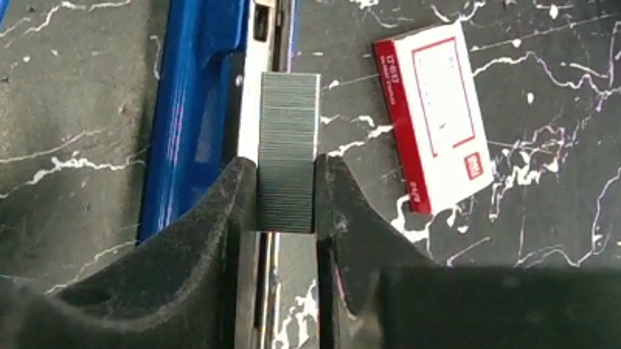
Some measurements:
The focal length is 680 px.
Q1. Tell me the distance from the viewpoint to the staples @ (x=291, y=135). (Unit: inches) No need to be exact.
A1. The depth is 6 in.

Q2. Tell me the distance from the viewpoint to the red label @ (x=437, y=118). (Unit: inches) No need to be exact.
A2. The depth is 10 in.

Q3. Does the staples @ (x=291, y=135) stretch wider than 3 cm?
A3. no

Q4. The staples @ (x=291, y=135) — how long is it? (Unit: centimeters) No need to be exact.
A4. Maybe 3 cm.

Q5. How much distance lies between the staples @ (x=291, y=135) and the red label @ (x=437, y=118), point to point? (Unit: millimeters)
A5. Straight line: 125 mm.

